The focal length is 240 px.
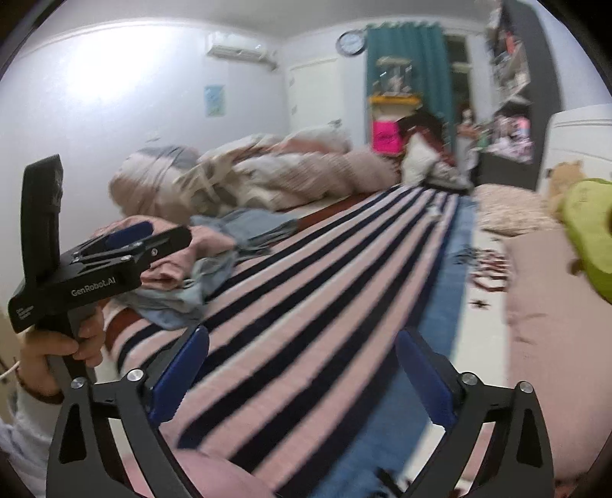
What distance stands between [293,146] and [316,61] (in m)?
2.921

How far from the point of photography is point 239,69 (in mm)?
2281

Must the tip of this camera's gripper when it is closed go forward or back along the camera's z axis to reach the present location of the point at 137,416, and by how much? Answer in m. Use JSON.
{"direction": "back", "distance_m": 0.082}

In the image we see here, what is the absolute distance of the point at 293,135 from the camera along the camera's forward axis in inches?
35.70

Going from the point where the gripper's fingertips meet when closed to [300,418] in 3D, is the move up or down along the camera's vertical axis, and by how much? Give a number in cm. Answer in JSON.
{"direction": "down", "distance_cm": 14.0}

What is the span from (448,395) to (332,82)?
141.66 inches

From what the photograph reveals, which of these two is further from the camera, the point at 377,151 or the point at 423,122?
the point at 377,151

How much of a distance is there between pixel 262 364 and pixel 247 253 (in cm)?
32.9

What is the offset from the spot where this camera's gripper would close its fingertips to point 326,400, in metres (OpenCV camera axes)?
(0.028, 0.128, 0.112)

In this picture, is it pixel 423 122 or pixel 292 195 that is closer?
pixel 292 195

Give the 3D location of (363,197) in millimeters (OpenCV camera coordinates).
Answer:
(277, -279, 1000)

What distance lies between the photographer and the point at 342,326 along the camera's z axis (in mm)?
352

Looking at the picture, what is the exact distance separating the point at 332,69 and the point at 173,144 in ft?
7.665

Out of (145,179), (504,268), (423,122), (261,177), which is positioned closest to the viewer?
(504,268)

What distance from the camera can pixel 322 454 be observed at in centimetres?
18.0

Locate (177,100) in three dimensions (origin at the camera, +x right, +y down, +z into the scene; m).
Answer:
(-1.351, -1.739, 1.872)

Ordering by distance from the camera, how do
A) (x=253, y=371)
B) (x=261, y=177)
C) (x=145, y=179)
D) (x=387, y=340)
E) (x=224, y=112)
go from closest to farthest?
(x=253, y=371) → (x=387, y=340) → (x=145, y=179) → (x=261, y=177) → (x=224, y=112)

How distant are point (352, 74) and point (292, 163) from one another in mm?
2733

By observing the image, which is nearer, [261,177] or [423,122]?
[261,177]

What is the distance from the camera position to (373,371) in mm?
273

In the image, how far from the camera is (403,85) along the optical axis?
196.2 centimetres

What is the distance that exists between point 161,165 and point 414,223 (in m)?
0.893

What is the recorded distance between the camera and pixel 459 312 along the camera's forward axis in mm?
346

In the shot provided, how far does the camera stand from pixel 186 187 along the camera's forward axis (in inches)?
24.26

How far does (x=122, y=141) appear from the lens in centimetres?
157.5

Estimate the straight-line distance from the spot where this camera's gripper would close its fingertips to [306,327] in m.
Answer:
0.236

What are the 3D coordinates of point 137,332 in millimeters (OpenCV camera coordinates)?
(-291, 127, 330)
